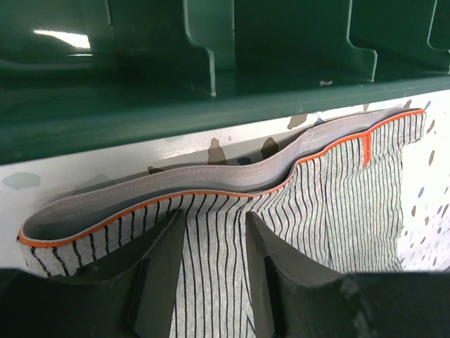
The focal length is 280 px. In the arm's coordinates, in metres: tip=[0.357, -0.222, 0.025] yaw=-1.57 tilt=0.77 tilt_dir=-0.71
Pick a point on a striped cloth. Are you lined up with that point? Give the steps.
Striped cloth: pixel (335, 209)
Where the gripper would land if it went straight down: (207, 211)
Gap right in the picture ~ 0.124 m
Gap up in the picture ~ -0.030 m
Picture right, in the arm's axes = (cos(yaw), sin(yaw)) = (cos(-1.57), sin(-1.57)) = (0.001, -1.000)
Picture up, in the arm's axes = (-sin(yaw), cos(yaw)) = (1.000, 0.001)
Move = gap right * picture right + gap up * picture up = 0.124 * (0.001, -1.000) + (-0.030) * (1.000, 0.001) = (-0.030, -0.124) m
Goal = tip + move = (0.357, -0.222) + (-0.030, -0.124) = (0.327, -0.346) m
Distance to move = sqrt((-0.030)**2 + (-0.124)**2) = 0.128 m
Lined up (within 0.02 m)? 0.128 >= 0.02, so no
